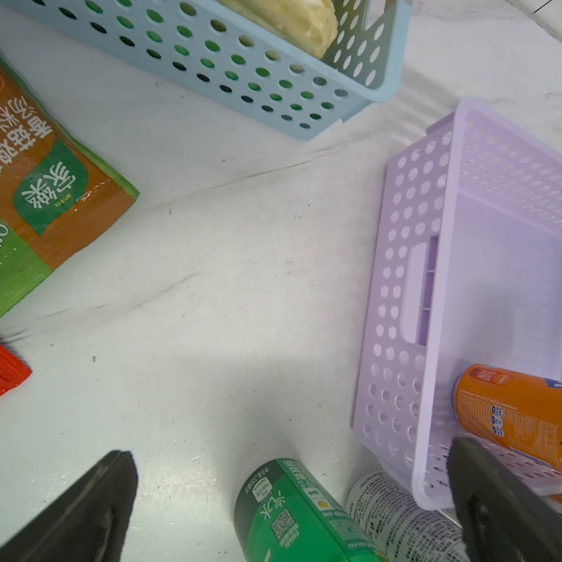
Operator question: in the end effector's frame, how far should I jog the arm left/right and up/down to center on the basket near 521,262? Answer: To center the basket near 521,262 on the tool axis, the gripper moves 0.286 m right and 0.057 m down.
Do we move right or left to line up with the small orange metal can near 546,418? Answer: Right, as far as I can tell.
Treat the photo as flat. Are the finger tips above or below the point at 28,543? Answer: The finger tips appear above the point at 28,543 in the photo.
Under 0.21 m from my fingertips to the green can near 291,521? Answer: yes
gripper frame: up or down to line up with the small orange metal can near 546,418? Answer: Move down.
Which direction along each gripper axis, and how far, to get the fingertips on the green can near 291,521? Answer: Go 0.010 m right, 0.109 m down and 0.042 m forward.
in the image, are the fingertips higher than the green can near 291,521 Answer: Yes.
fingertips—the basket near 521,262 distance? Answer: Around 0.399 m to the basket near 521,262.
